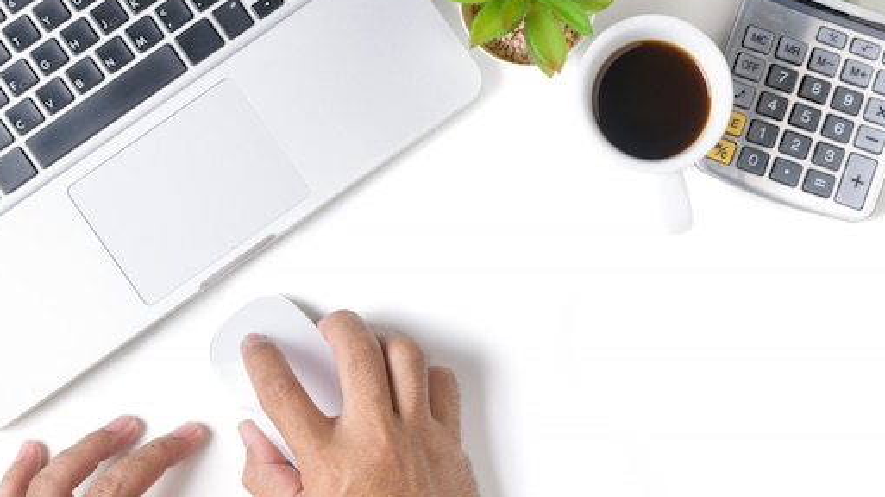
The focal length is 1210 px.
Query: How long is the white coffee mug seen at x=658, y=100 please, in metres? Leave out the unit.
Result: 0.113
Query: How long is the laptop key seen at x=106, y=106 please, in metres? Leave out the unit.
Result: 0.092
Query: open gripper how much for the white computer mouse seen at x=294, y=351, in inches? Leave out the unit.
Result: 2.3
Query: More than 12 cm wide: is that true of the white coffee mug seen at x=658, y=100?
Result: No.
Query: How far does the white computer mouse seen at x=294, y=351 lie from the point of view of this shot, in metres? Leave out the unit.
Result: 0.673
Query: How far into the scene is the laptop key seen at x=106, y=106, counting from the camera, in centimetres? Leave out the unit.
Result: 63.2
